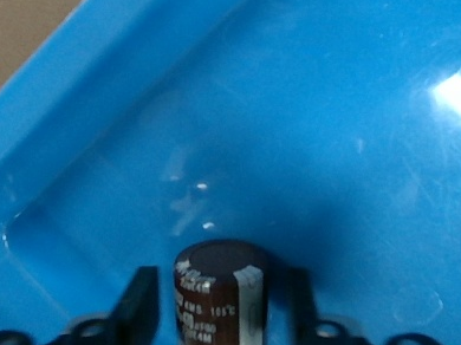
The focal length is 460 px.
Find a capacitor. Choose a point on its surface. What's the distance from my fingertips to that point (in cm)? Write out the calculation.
Where the fingertips would meet: at (220, 308), depth: about 16.4 cm
Capacitor: at (219, 331), depth: about 12.6 cm
Forward = object depth - fingertip depth = 12.6 - 16.4 = -3.8 cm
Right of the fingertips: about 0.2 cm
Down from the fingertips: about -0.8 cm
Straight-line distance = sqrt(forward^2 + right^2 + down^2) = sqrt((-3.8)^2 + 0.2^2 + (-0.8)^2) = 3.9 cm
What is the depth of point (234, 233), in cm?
15.2
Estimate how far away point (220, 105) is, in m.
0.143
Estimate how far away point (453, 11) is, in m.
0.127
